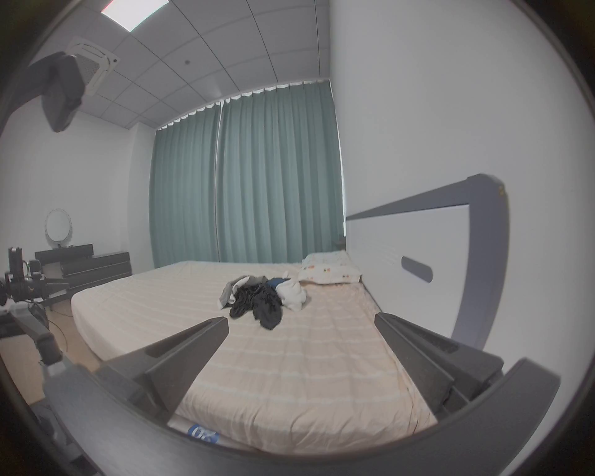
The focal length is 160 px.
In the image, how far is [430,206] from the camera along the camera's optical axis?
0.964ft

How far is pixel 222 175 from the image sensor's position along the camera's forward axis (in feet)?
6.77

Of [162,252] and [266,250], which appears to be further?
[162,252]

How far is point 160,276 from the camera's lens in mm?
1184

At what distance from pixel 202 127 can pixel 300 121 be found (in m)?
1.60

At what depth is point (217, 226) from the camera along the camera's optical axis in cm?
212.5

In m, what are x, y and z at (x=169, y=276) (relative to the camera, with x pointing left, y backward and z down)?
(1.158, -1.202, 0.345)

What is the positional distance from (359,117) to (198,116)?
2.75 m

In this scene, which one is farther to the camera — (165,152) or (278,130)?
(165,152)

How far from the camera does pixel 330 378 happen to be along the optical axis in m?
0.33

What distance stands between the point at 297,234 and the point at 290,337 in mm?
1529

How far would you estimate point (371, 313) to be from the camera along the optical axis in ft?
1.99

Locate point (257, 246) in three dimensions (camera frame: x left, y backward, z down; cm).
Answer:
(51.6, -207.8, 10.5)

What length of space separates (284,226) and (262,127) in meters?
1.41

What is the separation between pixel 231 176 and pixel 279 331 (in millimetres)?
2094

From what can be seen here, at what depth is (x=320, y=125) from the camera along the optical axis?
180.7cm

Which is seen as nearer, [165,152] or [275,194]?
[275,194]

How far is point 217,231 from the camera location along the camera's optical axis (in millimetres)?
2130

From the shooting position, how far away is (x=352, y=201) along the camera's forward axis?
1.26 meters

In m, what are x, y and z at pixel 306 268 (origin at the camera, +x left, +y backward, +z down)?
(-0.065, -1.107, 0.209)

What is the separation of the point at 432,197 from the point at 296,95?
2469 millimetres

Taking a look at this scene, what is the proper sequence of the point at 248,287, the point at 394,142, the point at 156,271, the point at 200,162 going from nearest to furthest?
the point at 394,142 < the point at 248,287 < the point at 156,271 < the point at 200,162

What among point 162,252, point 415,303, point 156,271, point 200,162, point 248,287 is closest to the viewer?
point 415,303
